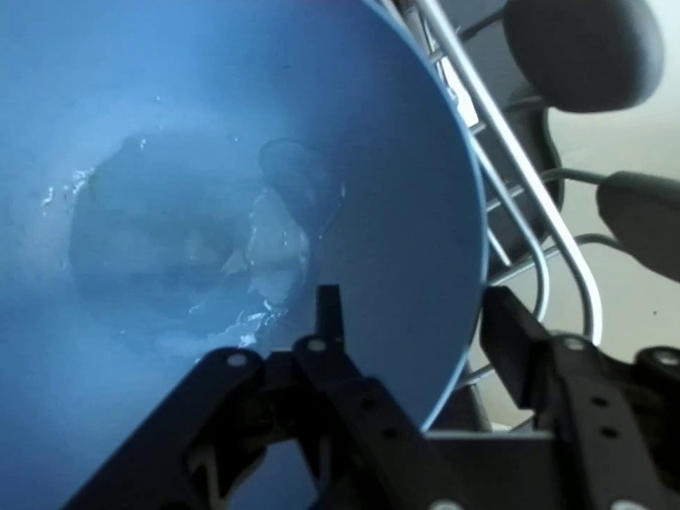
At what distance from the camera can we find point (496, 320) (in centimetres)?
15.5

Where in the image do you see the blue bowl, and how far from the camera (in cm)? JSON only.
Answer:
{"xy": [180, 234], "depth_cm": 19.7}

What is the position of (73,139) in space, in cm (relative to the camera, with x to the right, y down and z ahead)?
(-8.7, -3.7, 16.6)

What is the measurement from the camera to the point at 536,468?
0.09m

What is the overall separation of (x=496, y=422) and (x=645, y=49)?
234mm

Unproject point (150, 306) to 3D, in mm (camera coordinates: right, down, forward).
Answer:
(-74, 20, 198)

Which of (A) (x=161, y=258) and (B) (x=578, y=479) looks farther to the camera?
(A) (x=161, y=258)

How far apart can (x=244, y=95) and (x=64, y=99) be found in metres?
0.05

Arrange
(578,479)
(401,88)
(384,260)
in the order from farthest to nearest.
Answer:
1. (384,260)
2. (401,88)
3. (578,479)

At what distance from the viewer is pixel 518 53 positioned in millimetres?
158

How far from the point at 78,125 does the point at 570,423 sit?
158 mm

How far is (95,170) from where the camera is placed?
0.18 m

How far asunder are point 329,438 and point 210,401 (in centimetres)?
2.5

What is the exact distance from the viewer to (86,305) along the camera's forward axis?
0.618 ft

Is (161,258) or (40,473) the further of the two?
(161,258)

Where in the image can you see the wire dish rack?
[520,171]

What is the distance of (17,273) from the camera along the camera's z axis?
16.6 cm

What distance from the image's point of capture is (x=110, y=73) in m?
0.15

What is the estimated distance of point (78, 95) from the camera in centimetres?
15.2
